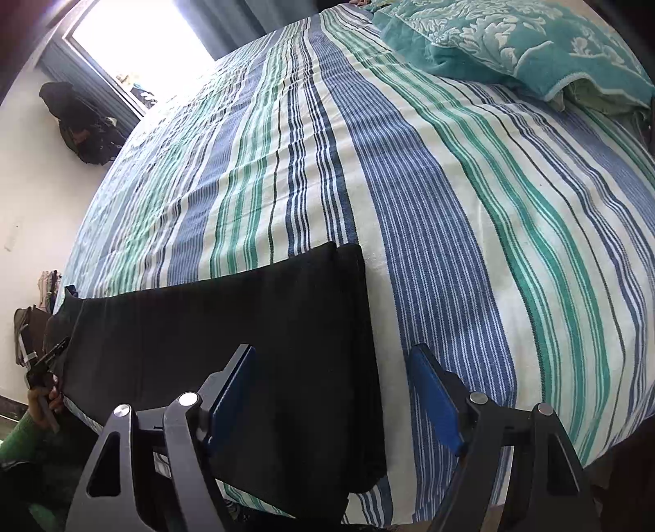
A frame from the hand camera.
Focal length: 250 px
Operator: I'd like the distance from the camera to pixel (x=239, y=471).
A) 10.9 centimeters
B) 6.0 centimeters
C) 19.6 centimeters
Robot: A) 10.9 centimeters
Operator: What margin of depth does pixel (x=373, y=82) have over pixel (x=224, y=429)?
A) 30.8 centimeters
B) 97.7 centimeters
C) 17.3 centimeters
D) 54.8 centimeters
Robot: C) 17.3 centimeters
Operator: Taking pixel (x=325, y=433) as the closer one, how much farther is pixel (x=133, y=349)?
A) 13.8 centimeters
B) 6.6 centimeters
Robot: B) 6.6 centimeters
